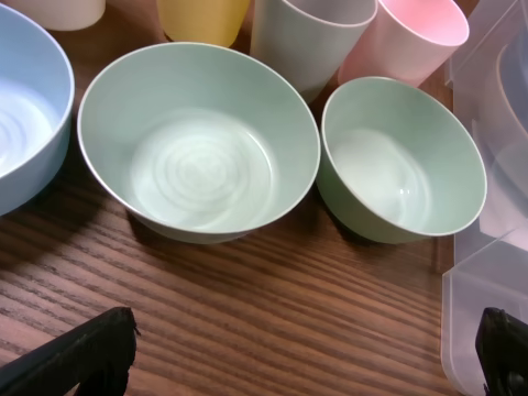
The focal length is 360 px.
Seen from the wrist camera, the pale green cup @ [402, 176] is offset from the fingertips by three inches to the right.
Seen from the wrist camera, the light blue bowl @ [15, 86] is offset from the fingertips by seven inches to the left.
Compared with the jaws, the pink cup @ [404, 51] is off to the right.
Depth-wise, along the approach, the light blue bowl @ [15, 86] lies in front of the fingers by five inches.
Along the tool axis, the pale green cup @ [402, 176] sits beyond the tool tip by seven inches.
